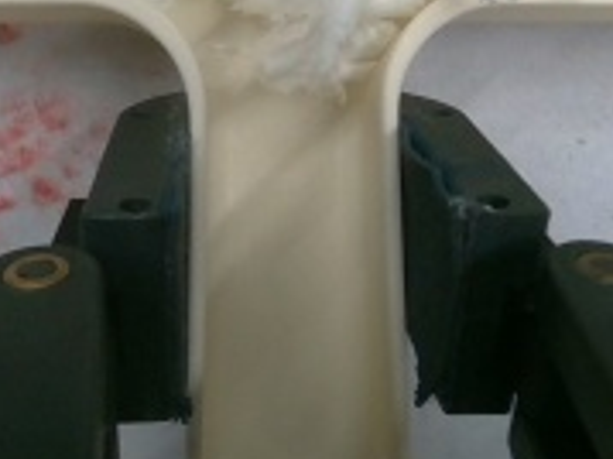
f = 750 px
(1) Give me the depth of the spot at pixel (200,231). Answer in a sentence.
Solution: From where the picture was taken, the spot at pixel (200,231) is about 9.4cm away.
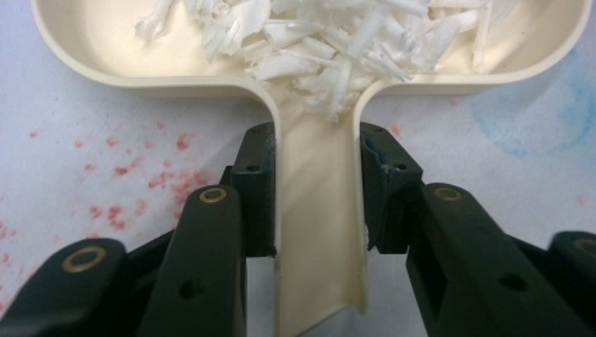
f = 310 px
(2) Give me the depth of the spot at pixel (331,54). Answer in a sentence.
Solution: From where the picture was taken, the spot at pixel (331,54) is about 9.2cm away.
